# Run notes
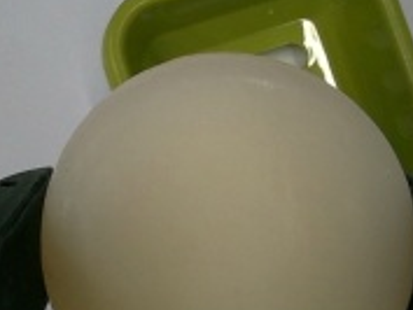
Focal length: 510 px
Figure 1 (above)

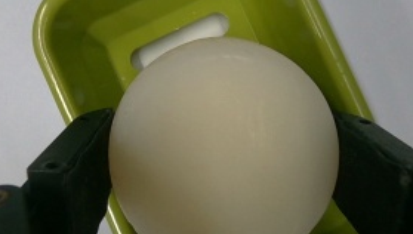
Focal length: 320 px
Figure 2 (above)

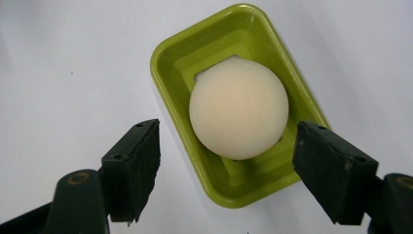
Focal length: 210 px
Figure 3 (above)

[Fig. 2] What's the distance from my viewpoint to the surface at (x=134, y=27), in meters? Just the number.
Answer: 0.126
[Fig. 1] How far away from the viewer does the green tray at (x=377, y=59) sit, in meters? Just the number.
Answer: 0.168
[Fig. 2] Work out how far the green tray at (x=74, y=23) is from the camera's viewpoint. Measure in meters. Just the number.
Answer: 0.113
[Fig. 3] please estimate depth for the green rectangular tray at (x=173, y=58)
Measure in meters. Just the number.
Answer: 0.166
